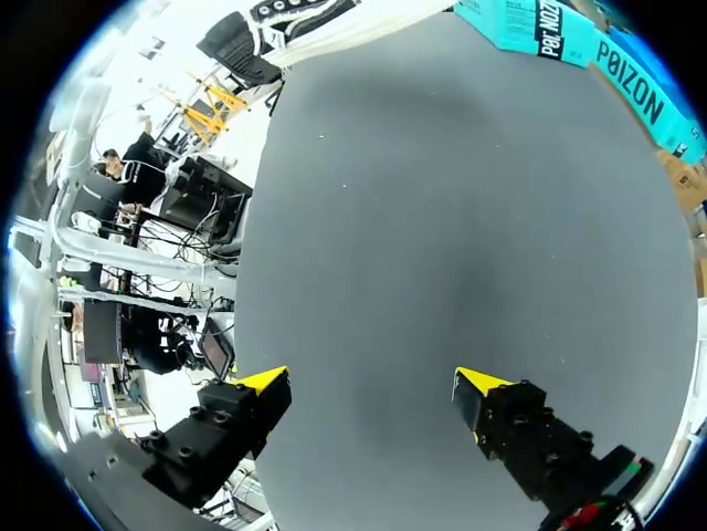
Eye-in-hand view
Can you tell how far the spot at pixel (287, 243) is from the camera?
around 26 cm
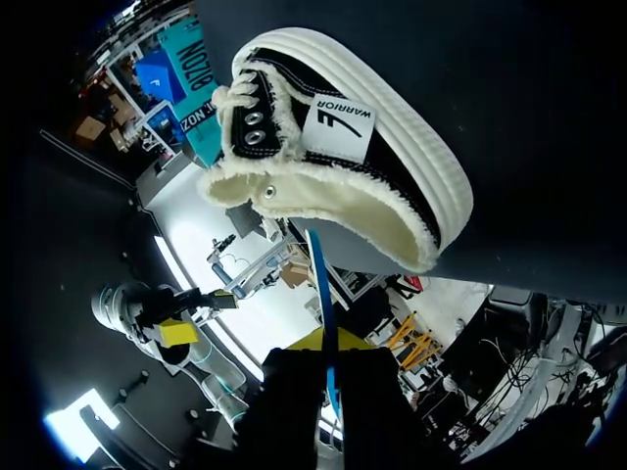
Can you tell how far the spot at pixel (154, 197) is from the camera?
around 269 cm
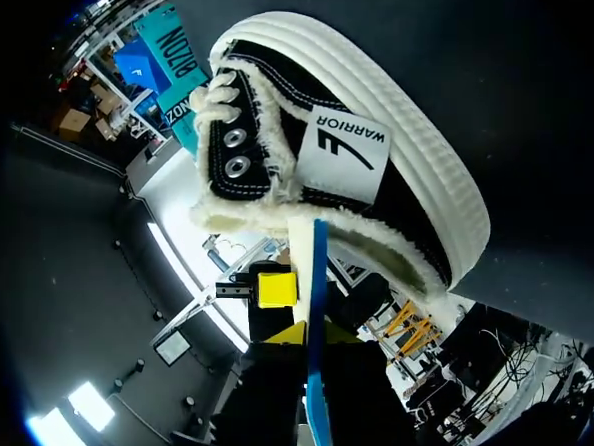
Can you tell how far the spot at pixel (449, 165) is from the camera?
around 8 cm
